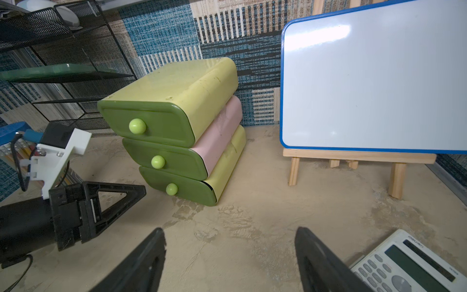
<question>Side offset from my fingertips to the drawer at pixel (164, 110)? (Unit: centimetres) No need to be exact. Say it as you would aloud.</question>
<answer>left: ten centimetres</answer>
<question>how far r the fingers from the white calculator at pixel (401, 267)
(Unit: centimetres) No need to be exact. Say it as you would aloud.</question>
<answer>twenty-nine centimetres</answer>
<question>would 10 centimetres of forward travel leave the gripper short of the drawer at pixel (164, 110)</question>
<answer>yes</answer>
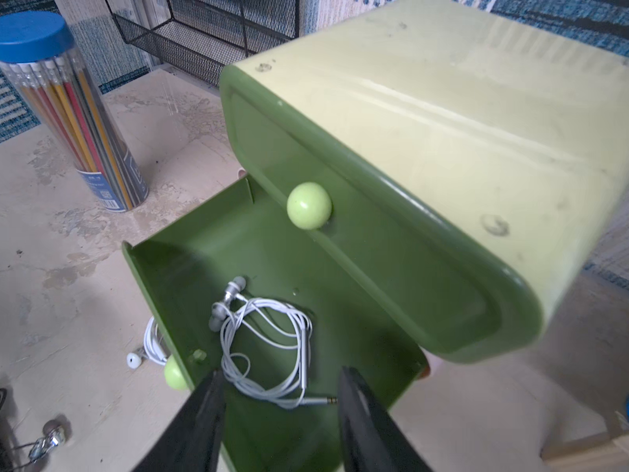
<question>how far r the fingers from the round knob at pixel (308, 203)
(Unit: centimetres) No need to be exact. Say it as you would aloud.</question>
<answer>eight centimetres</answer>
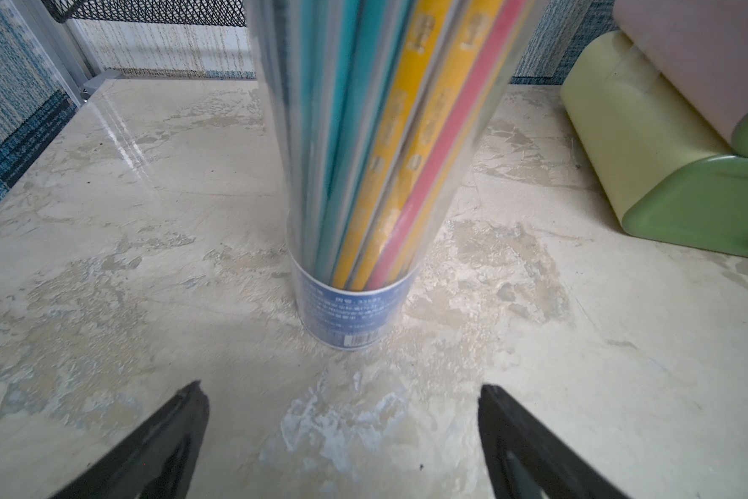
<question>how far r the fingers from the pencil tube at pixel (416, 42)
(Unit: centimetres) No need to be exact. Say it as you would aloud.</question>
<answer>ten centimetres</answer>
